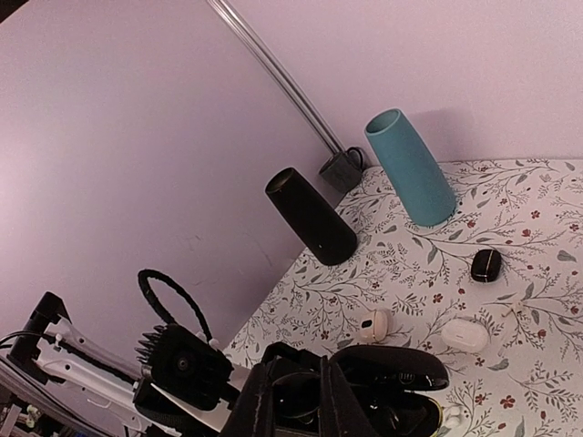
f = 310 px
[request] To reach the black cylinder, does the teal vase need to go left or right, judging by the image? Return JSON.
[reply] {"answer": "left"}
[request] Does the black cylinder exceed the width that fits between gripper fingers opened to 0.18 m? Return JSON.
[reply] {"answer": false}
